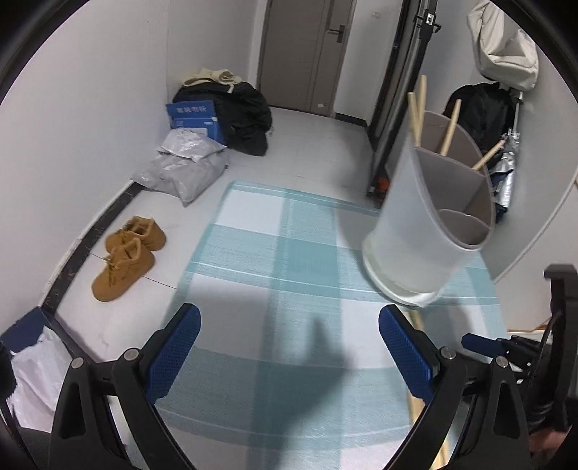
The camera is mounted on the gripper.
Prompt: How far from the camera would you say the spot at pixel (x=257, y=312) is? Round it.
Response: 19 centimetres

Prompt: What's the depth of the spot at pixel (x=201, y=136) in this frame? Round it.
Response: 99 centimetres

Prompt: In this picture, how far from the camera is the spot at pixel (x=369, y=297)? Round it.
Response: 22 centimetres

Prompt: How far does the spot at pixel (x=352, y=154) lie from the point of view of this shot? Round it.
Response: 149 centimetres

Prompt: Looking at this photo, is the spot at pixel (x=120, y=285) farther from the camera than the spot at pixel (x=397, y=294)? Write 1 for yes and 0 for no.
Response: 1

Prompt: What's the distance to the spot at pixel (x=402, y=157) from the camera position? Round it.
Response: 17 centimetres

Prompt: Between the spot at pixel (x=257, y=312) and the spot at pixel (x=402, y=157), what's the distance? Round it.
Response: 19 centimetres

